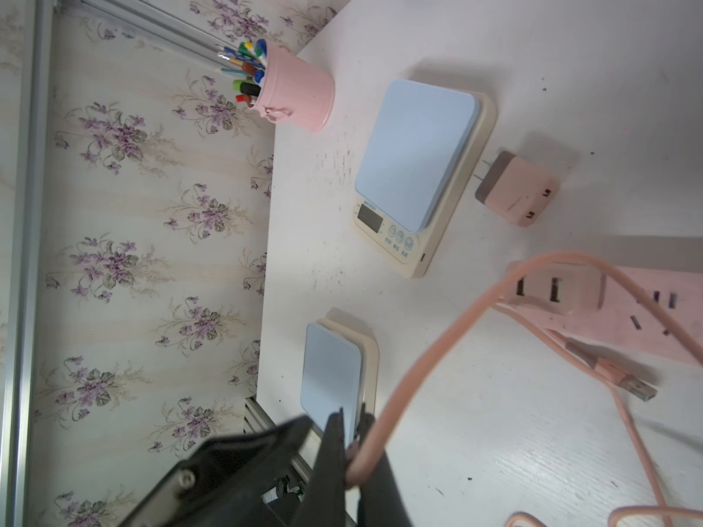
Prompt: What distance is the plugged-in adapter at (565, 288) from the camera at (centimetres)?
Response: 16.0cm

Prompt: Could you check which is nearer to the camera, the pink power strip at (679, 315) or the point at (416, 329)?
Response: The pink power strip at (679, 315)

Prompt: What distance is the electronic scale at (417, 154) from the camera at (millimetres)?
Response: 296mm

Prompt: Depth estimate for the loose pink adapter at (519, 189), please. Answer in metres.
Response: 0.224m

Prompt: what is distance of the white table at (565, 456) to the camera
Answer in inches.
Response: 8.5in

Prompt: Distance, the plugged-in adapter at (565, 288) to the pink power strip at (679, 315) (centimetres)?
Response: 6.0cm

